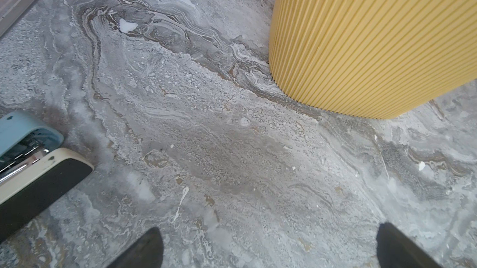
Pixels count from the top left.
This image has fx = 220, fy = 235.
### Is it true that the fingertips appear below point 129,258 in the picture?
No

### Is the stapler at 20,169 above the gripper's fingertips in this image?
Yes

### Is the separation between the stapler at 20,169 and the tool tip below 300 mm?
Yes

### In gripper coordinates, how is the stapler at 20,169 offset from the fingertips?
Left 188 mm, then down 23 mm, then forward 71 mm

